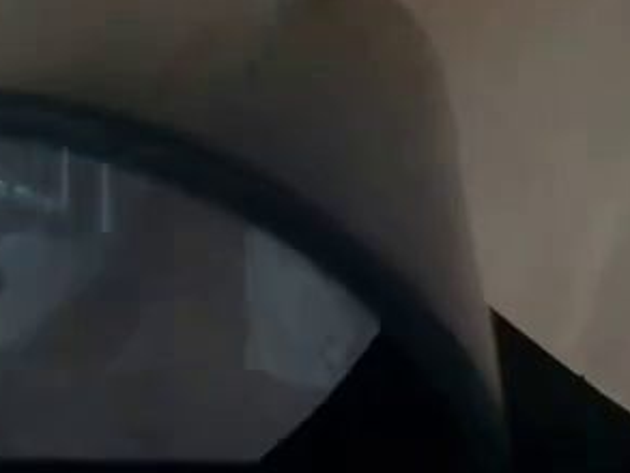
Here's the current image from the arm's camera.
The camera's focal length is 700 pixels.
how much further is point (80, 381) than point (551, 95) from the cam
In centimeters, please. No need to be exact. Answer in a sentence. Relative to the camera, point (80, 381) is deeper than point (551, 95) by 6 centimeters.
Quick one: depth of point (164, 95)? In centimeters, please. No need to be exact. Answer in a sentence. Measured from the camera, point (164, 95) is 20 centimeters away.
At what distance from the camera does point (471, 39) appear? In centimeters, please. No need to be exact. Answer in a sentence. Point (471, 39) sits 18 centimeters from the camera.
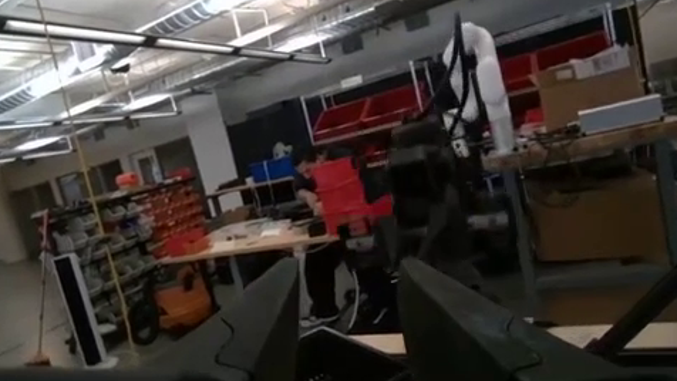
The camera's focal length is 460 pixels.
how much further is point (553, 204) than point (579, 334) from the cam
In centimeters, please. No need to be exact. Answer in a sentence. Relative to the camera, point (553, 204) is deeper than point (579, 334) by 156 centimeters.
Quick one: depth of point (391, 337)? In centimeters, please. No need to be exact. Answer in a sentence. Measured from the camera, point (391, 337) is 90 centimeters away.
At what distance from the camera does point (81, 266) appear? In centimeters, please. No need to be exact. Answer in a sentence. Point (81, 266) sits 350 centimeters from the camera.
